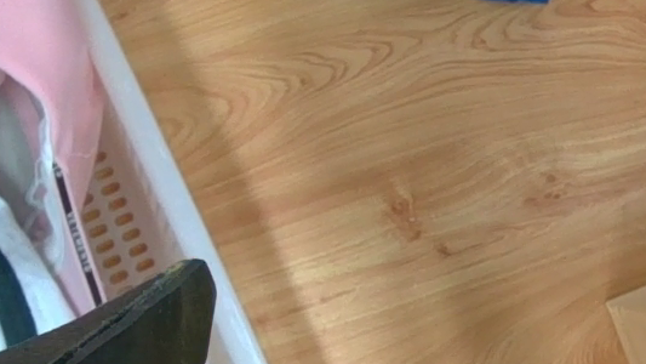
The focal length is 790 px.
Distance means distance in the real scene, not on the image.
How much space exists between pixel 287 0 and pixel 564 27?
6.65 inches

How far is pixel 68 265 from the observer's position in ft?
1.32

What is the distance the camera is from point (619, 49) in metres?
0.47

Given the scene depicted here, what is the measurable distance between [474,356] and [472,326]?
0.02 m

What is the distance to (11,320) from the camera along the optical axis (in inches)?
15.64

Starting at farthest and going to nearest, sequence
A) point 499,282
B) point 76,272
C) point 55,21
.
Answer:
point 499,282 → point 76,272 → point 55,21

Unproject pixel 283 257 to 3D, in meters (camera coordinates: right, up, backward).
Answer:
(-0.022, -0.045, -0.471)

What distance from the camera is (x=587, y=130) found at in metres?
0.47

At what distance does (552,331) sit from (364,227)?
0.13 m

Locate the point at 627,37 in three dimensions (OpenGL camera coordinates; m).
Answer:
(0.189, 0.090, -0.468)

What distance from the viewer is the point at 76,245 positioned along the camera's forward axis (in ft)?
1.18

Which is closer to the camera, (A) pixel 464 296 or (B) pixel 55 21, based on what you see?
(B) pixel 55 21

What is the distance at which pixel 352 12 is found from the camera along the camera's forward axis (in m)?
0.48

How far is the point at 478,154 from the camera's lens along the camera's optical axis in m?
0.47

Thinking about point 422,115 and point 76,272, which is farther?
point 422,115

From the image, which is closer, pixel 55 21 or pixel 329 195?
pixel 55 21

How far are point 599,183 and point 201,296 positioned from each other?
0.37 meters

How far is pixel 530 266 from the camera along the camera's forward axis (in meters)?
0.46

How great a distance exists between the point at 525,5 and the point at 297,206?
185 millimetres

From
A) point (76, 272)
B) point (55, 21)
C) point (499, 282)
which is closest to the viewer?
point (55, 21)

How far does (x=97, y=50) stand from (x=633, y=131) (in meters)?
0.31

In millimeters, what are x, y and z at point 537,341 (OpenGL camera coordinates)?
(130, -96, -462)

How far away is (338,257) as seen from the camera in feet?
1.54
